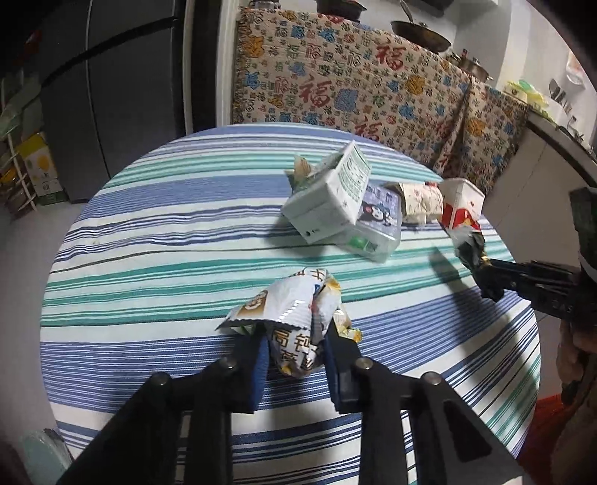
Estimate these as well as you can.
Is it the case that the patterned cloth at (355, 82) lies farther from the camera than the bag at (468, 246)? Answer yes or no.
Yes

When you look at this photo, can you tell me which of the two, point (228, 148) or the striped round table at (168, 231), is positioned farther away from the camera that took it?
Point (228, 148) sits farther back.

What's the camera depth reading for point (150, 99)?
Approximately 581 mm.

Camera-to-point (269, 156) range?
Depth: 321 mm.

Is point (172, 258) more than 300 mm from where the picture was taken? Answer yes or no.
No

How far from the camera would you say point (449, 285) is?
209 mm.

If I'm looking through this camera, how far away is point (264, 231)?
The camera is 217 mm from point (264, 231).

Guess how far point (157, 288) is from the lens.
It's about 160 mm away.

